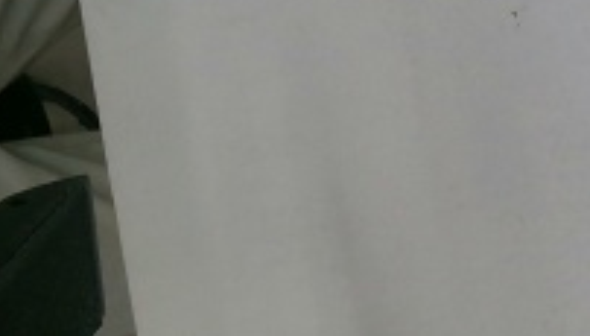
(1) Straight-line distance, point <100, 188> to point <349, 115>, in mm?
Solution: approx 201 millimetres
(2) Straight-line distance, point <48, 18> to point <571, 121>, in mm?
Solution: approx 385 millimetres
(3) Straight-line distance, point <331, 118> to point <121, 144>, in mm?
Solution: approx 91 millimetres
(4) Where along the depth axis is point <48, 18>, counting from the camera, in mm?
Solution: It's 485 millimetres away.
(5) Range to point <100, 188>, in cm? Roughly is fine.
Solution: Point <100, 188> sits about 41 centimetres away.
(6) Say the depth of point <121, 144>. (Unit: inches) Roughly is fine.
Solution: 11 inches.
